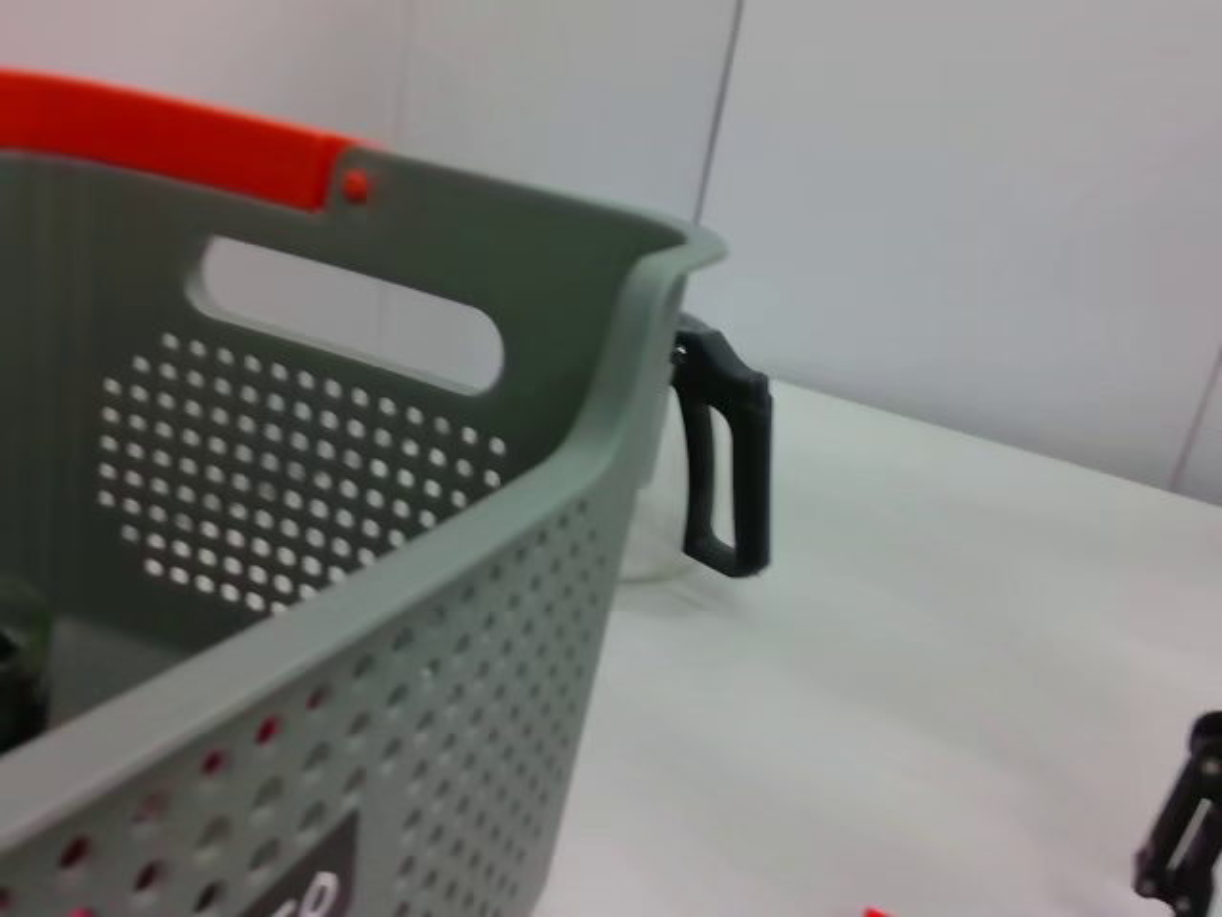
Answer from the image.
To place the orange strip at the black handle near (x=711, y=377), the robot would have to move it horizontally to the right in the image.
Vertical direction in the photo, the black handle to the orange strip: up.
